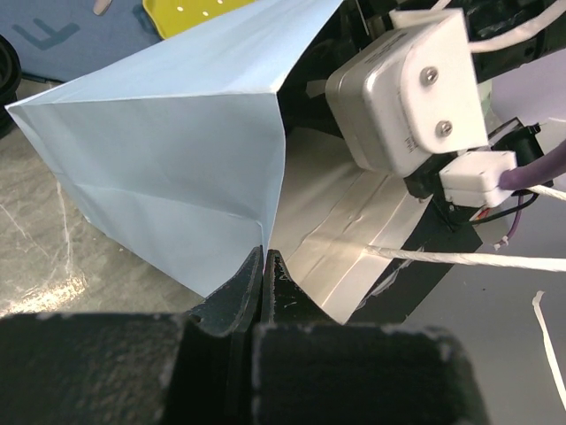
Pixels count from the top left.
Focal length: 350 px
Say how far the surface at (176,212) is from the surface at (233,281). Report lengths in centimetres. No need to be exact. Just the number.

9

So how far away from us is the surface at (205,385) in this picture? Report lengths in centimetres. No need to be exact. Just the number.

5

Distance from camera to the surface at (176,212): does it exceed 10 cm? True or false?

True.

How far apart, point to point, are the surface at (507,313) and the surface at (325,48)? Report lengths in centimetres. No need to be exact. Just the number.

53

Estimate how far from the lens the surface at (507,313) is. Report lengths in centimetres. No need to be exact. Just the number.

52

